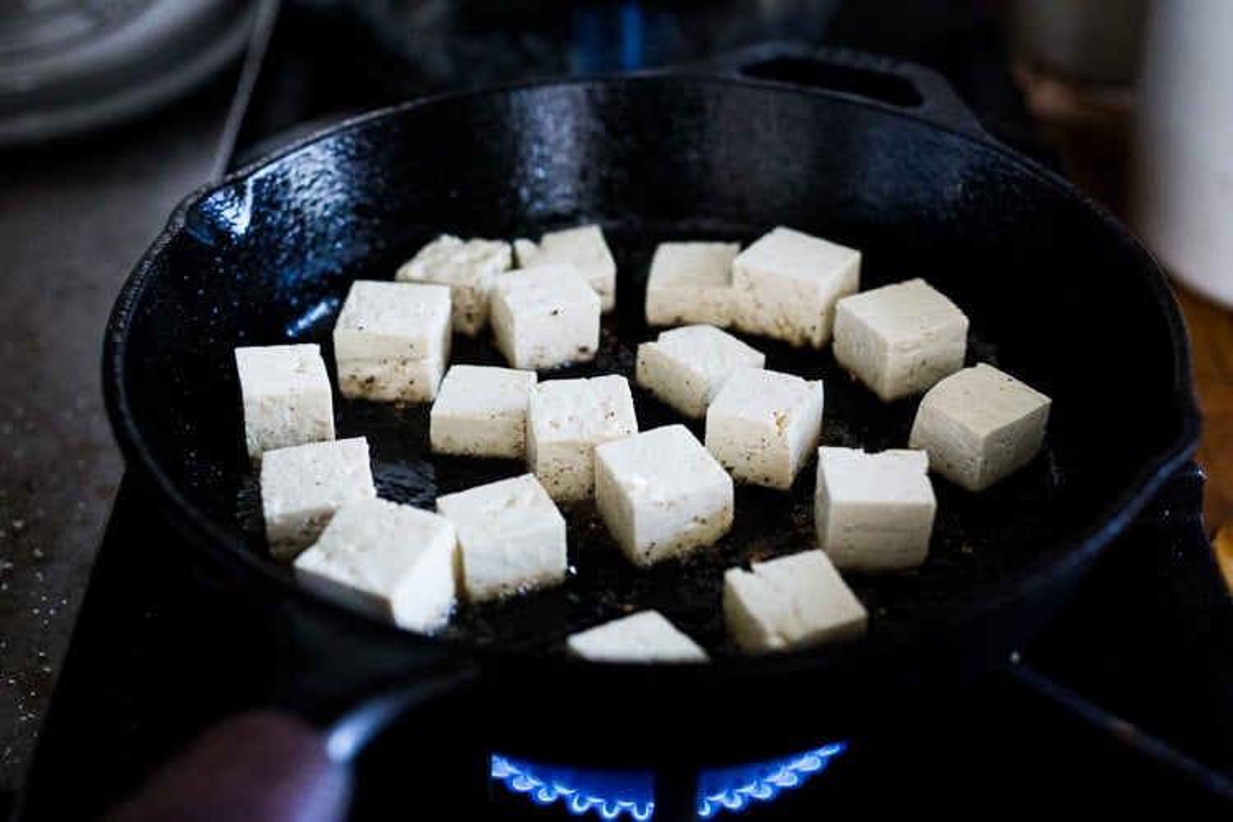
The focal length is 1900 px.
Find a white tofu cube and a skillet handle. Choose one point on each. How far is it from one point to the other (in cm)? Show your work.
White tofu cube: at (385, 563), depth ≈ 41.5 cm
Skillet handle: at (855, 79), depth ≈ 57.7 cm
Offset across the image ≈ 18.2 cm
Depth offset = 57.7 − 41.5 = 16.2 cm
Straight-line distance = √(offset across the image² + depth offset²) = √(18.2² + 16.2²) = 24.4 cm
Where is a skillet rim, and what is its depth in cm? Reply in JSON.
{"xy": [858, 646], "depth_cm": 36.3}
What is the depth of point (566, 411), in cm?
47.3
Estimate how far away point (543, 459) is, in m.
0.468
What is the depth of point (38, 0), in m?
0.686
